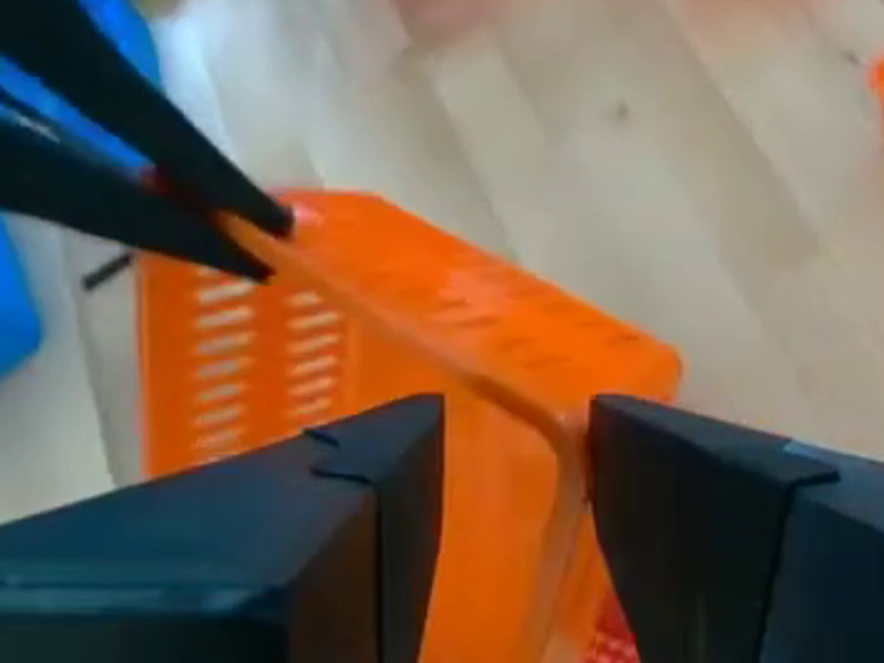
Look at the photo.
- Must the jaws be moved left so they line up with the orange basket @ (x=396, y=314)?
- Yes.
- How far does the hand need to go straight ahead to be even with the orange basket @ (x=396, y=314)? Give it in cm. Round it. Write numbers in words.
- Three centimetres.
